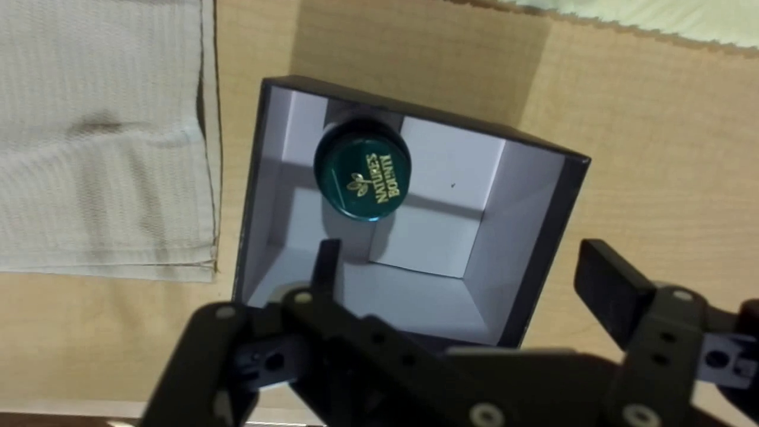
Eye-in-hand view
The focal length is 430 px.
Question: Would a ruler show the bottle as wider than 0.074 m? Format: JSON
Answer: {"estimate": false}

